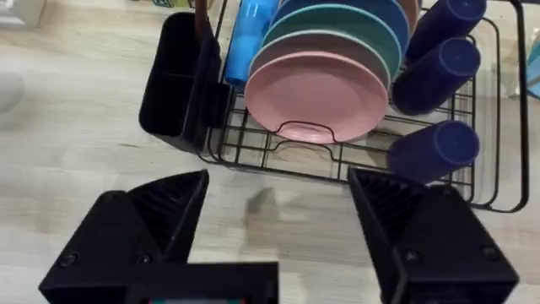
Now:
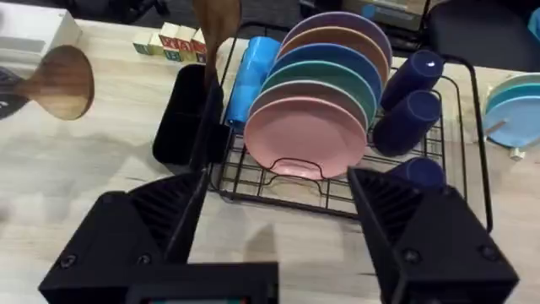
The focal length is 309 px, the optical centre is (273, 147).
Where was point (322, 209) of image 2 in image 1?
[333, 179]
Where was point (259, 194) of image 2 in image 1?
[264, 162]
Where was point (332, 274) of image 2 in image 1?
[343, 244]
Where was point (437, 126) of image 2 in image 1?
[469, 79]
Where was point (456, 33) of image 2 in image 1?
out of view
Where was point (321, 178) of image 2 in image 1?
[334, 142]
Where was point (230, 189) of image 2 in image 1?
[232, 158]
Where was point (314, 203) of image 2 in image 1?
[324, 169]
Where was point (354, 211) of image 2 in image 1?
hidden
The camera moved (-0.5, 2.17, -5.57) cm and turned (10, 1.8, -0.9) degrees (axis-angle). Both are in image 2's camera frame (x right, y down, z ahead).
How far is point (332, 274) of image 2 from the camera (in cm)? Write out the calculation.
Same point in image 1: (343, 244)
Lens distortion: small
Without the rotation = (343, 244) rotated by (-10, -1.8, 0.9) degrees = (336, 308)
Shift in y = 308 - 274 = 34 px
Pixels from centre = 308 - 147 = 161 px
Depth = (focal length · move down - pixels from centre · move ahead) / shift = (309 · 2.17 - 161 · (-5.57)) / 34 = (670.53 - (-896.77)) / 34 = 1567.3 / 34 = 46.1 cm
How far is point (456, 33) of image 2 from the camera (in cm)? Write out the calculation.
Same point in image 1: out of view, so can't triangulate
Depth ≈ 122.4 cm
